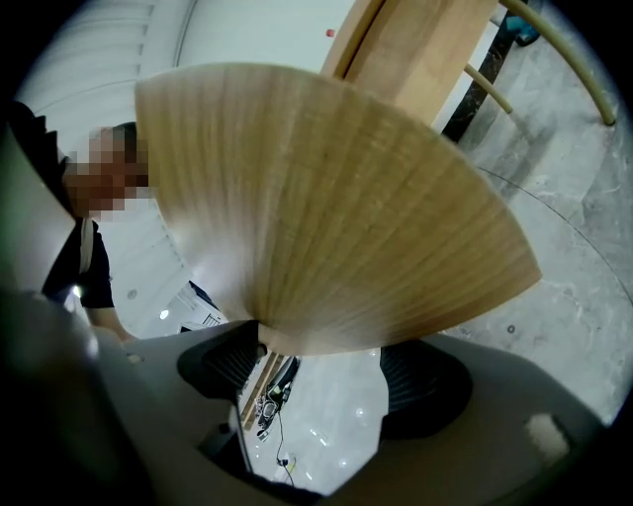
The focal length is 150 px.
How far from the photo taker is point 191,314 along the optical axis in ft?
20.090

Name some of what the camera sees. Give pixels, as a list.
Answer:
- drawer [420, 49]
